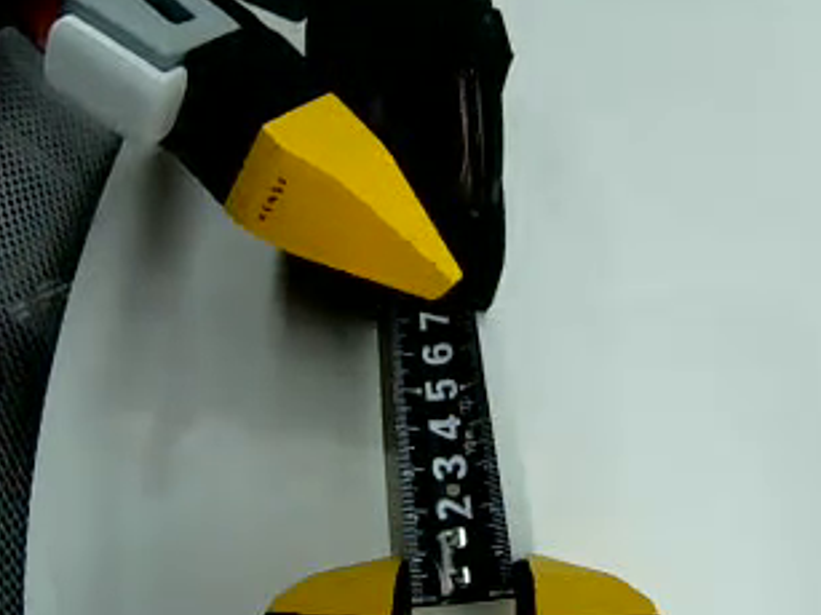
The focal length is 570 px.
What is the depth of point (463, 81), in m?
0.128
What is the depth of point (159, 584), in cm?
12.3
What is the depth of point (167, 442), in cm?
14.5
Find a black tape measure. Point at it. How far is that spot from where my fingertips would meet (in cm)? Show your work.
Where the fingertips would meet: pixel (480, 536), depth ≈ 12.5 cm
Black tape measure: pixel (447, 501), depth ≈ 11.4 cm
Forward = object depth - fingertip depth = 11.4 - 12.5 = -1.1 cm
Right of the fingertips ≈ -0.7 cm
Down from the fingertips ≈ -1.4 cm
Total distance = √(forward² + right² + down²) = √((-1.1)² + (-0.7)² + (-1.4)²) = 1.9 cm
